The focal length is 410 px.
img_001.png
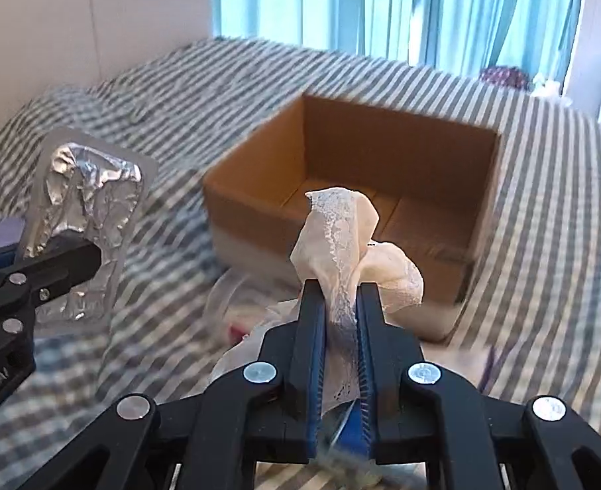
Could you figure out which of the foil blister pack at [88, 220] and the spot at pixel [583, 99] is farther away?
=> the spot at pixel [583, 99]
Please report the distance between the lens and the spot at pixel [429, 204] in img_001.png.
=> 446 mm
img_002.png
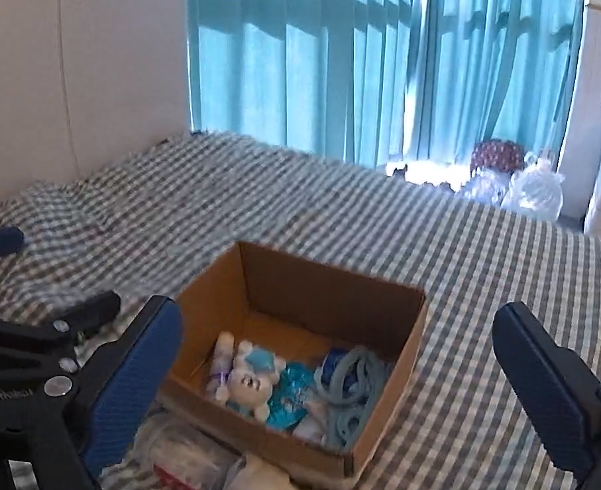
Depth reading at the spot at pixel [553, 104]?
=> 1859 mm
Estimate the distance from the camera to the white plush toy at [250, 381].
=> 381 mm
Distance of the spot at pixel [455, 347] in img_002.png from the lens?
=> 446 mm
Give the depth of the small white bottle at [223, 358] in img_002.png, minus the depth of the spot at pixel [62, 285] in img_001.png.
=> 289 mm
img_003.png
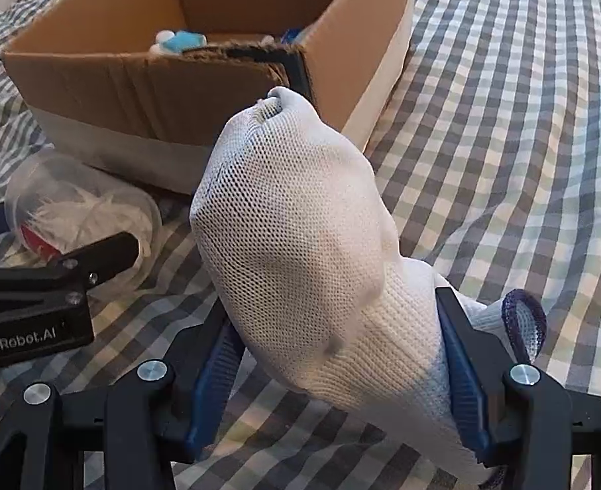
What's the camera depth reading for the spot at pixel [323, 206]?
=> 88 mm
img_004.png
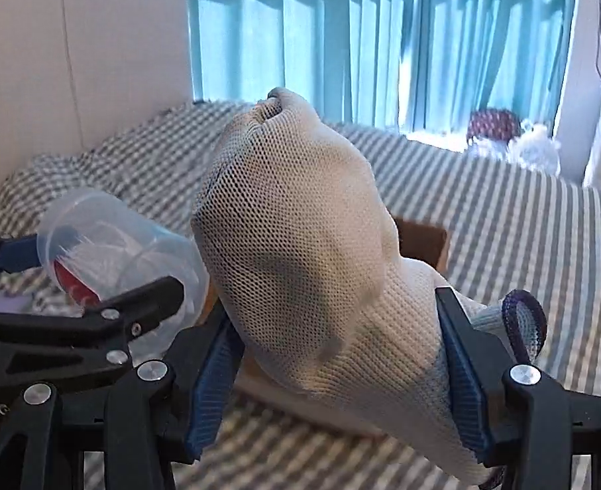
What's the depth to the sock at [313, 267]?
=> 89 mm
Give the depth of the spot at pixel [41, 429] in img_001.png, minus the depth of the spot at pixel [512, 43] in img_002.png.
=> -1600 mm
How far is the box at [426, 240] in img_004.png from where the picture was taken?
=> 395 mm
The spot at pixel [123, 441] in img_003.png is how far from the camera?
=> 63 mm
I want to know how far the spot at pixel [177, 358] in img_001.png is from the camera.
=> 313 mm
